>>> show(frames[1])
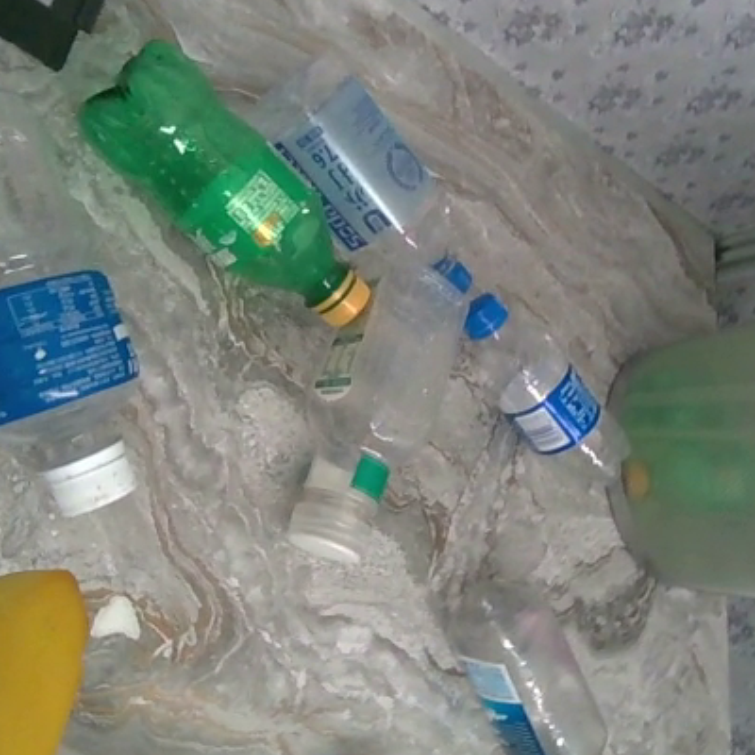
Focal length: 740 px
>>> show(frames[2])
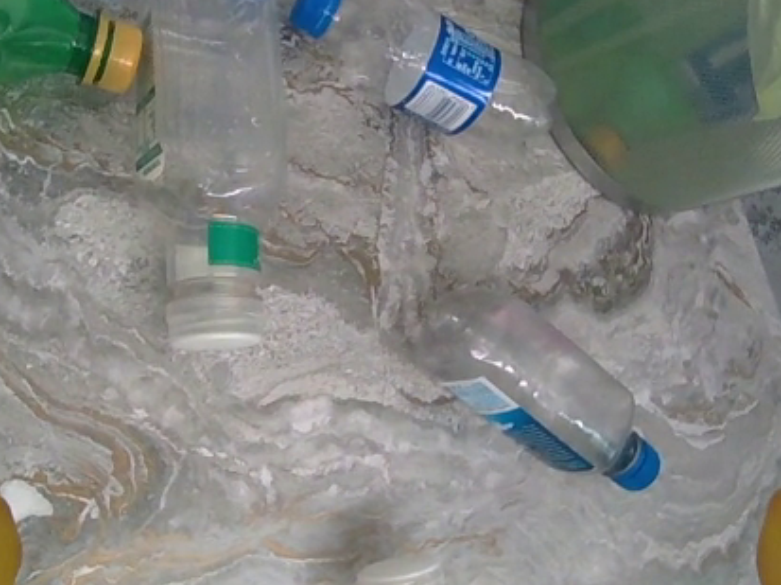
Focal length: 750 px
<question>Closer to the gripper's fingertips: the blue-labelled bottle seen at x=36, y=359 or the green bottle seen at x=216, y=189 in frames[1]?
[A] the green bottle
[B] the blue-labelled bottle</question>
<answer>B</answer>
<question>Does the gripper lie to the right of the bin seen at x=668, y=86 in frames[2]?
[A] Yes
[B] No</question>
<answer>B</answer>
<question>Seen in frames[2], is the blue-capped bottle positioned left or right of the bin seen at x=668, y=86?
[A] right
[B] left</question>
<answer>B</answer>
